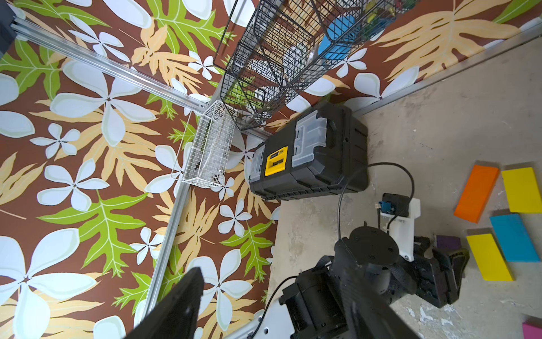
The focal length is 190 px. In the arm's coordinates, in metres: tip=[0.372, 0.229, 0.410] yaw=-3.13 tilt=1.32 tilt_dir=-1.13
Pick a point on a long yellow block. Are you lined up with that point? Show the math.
Long yellow block: at (492, 265)
Going straight down, the gripper lands at: (512, 303)
Error right in the image ≈ 0.005 m (measured in the arm's xy plane; from this camera angle, the point appears left of the landing spot)
Error up in the image ≈ 0.044 m
Image right, in the arm's axes = (cos(yaw), sin(yaw)) = (cos(-3.13), sin(-3.13)) = (-1.000, -0.012)
Image up, in the arm's axes = (-sin(yaw), cos(yaw)) = (0.012, -1.000)
Move = error right · image right + error up · image up = 0.005 · (-1.000, -0.012) + 0.044 · (0.012, -1.000) = (-0.004, -0.044) m
New position = tip + move = (0.372, 0.229) + (-0.004, -0.044) = (0.368, 0.185) m
Distance to move = √((-0.004)² + (-0.044)²) = 0.044 m
Lined up (within 0.02 m)? 0.044 ≥ 0.02, so no
